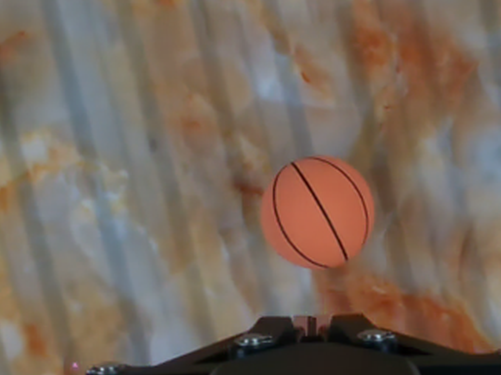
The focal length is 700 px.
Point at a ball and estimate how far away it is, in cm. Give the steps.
Location: (317, 208)
Edges: (261, 213), (373, 213)
Span in pixels = 373 − 261 = 112 px
Physical span ≈ 5.7 cm
Distance = focal length × physical span / span in pixels = 700 × 5.7 / 112 = 35.6 cm
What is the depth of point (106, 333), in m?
0.408
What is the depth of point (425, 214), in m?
0.406
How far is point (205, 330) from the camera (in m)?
0.409
